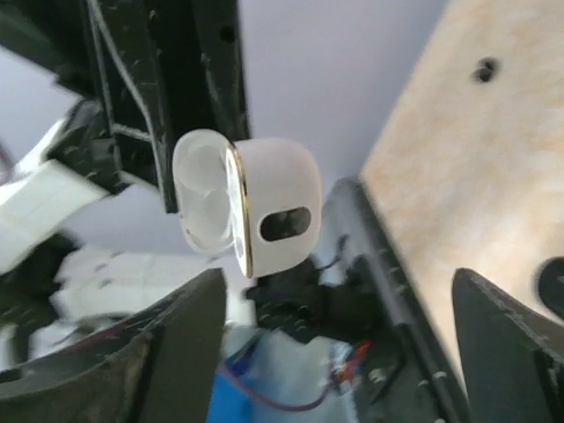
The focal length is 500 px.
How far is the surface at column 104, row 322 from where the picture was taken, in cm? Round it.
56 cm
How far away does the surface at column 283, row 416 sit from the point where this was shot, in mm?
753 mm
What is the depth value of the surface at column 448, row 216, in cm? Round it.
50 cm
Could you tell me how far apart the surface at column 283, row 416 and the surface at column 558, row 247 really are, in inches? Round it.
21 in
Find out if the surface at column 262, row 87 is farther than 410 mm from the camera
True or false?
true
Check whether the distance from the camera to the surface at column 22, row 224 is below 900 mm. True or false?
true
